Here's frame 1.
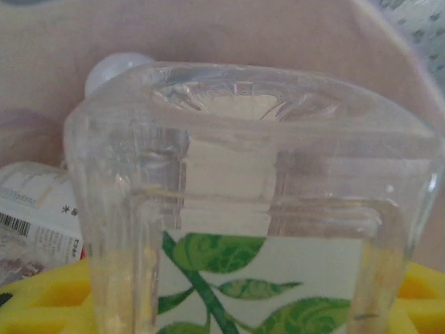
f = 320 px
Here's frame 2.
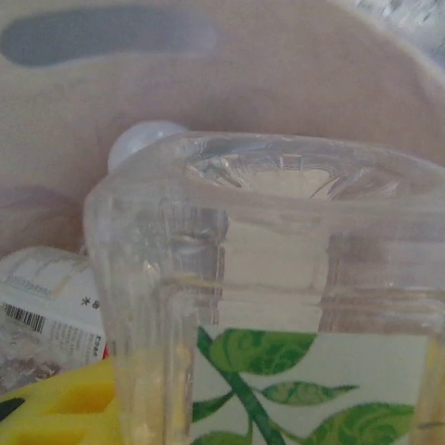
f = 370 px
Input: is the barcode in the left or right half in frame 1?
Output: left
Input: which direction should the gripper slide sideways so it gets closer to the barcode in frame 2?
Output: left
